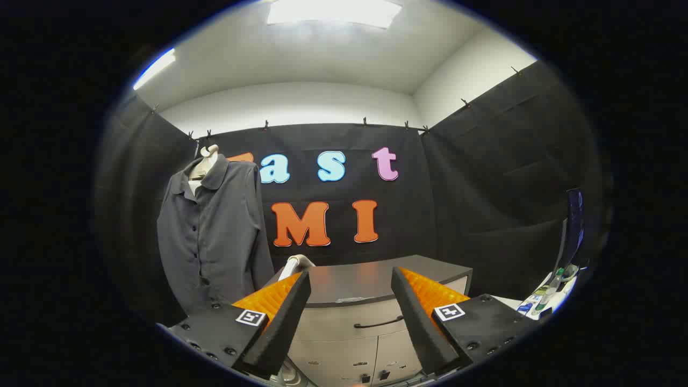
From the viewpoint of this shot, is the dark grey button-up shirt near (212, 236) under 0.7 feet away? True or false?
false
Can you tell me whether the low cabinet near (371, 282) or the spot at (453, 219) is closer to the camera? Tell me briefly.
That would be the low cabinet near (371, 282).
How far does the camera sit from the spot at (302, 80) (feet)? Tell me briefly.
Its depth is about 6.4 feet.
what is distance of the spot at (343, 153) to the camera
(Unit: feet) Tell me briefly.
Estimated at 4.3 feet.
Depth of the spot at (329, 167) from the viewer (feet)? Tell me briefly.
About 4.2 feet.
